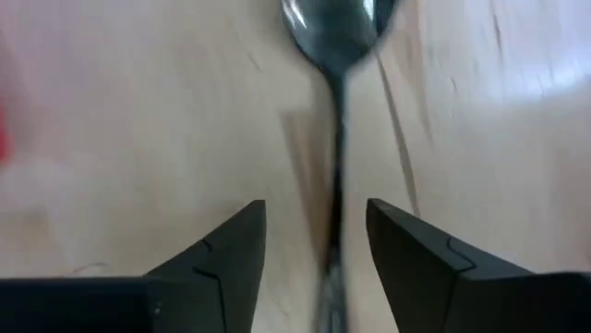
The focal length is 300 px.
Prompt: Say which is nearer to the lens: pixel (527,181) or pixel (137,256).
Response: Closer: pixel (137,256)

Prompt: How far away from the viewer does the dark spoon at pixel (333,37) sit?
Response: Its depth is about 11.6 centimetres.

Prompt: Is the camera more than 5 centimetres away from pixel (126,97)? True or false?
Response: true

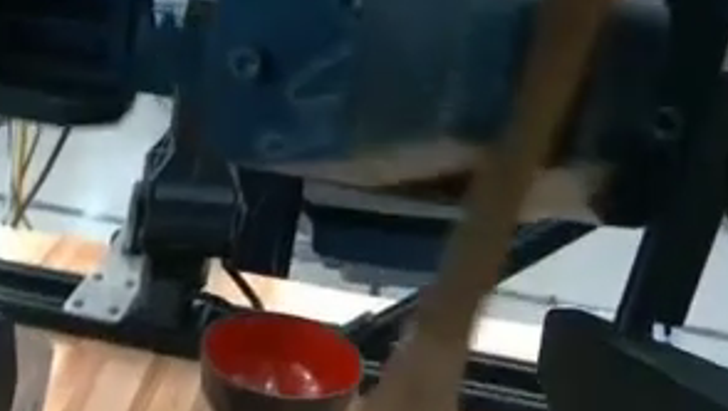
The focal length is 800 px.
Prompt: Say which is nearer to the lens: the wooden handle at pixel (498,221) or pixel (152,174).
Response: Closer: the wooden handle at pixel (498,221)

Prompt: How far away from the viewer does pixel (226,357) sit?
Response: Its depth is about 58.4 centimetres.

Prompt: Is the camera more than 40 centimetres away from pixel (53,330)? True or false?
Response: true

